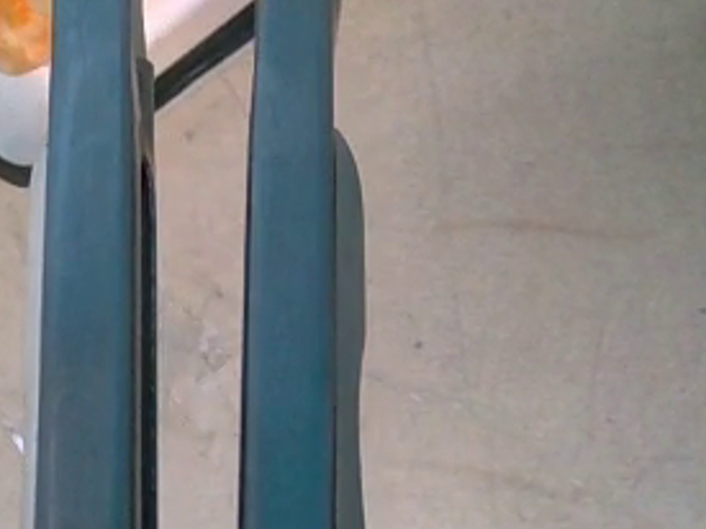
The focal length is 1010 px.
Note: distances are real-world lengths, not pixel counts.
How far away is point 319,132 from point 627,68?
0.094 metres

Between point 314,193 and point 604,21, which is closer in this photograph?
point 314,193

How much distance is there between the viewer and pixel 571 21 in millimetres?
171

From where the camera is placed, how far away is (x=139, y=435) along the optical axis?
0.246 feet

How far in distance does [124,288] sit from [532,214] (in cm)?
11.0

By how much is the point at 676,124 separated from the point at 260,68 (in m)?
0.092

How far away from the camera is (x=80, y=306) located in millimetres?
76

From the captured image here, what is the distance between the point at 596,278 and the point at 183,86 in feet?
0.302

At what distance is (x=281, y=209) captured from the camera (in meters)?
0.082

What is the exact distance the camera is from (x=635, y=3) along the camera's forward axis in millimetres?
164

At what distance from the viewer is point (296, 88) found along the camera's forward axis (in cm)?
8.6

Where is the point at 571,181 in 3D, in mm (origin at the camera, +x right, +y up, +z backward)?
(34, 13, -171)

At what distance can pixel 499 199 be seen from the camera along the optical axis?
0.180m

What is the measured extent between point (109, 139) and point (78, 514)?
0.099ft

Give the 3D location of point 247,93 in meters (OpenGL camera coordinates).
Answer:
(-0.023, 0.037, -0.220)

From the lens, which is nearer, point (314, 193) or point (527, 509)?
point (314, 193)

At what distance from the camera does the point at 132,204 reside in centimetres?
8.0

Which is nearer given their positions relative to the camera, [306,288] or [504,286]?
[306,288]

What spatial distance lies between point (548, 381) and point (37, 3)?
0.144 metres

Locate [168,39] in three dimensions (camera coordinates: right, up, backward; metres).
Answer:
(-0.042, 0.051, -0.227)

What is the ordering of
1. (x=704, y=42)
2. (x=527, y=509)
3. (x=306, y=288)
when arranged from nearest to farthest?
(x=306, y=288), (x=704, y=42), (x=527, y=509)

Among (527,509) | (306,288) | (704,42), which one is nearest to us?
(306,288)

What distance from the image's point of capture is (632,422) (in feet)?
0.543
